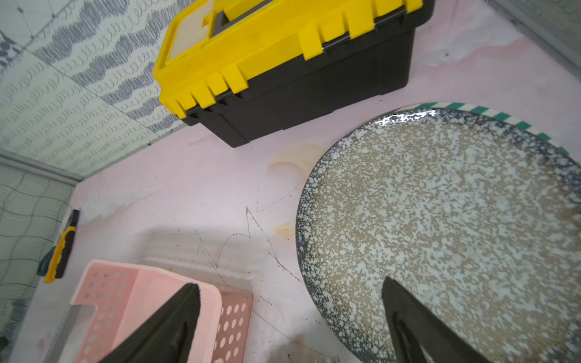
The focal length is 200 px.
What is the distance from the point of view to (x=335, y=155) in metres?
0.296

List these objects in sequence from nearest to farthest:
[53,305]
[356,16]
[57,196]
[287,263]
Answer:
[356,16] → [287,263] → [53,305] → [57,196]

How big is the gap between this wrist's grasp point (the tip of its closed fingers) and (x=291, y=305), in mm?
198

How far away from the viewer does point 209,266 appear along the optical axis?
0.334 m

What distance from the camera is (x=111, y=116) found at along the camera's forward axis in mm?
524

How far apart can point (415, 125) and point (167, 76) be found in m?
0.335

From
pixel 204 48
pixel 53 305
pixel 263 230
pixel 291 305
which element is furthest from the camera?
pixel 53 305

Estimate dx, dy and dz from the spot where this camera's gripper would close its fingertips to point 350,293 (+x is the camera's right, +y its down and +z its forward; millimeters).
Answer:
(71, 72, 136)

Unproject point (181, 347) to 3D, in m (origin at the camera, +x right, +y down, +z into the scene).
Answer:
(-0.043, 0.064, 0.083)

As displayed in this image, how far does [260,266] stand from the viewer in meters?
0.300

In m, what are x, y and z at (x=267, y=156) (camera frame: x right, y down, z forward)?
(-0.038, -0.037, 0.380)

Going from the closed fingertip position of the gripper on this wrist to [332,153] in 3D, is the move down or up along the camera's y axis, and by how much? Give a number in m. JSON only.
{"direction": "up", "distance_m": 0.084}

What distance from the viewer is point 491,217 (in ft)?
0.663

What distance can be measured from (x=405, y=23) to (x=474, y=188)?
0.179m

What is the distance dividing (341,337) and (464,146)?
242 millimetres

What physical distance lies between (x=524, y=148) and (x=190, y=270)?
46.5 centimetres

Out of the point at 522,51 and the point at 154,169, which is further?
the point at 154,169

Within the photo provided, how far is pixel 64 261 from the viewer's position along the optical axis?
20.33 inches

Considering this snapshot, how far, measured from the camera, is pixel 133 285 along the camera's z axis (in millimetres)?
383

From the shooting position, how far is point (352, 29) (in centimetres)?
21.1

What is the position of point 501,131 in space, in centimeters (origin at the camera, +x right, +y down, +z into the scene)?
(23.2, -4.7, 22.0)

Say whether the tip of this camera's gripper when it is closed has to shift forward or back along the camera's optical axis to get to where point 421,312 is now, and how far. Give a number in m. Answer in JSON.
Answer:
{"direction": "back", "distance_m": 0.024}

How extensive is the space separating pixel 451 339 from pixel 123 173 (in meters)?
0.742

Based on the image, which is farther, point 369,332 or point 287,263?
point 287,263

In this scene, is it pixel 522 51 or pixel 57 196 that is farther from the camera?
pixel 57 196

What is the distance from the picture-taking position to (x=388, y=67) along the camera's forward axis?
0.909ft

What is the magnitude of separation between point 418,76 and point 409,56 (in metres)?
0.068
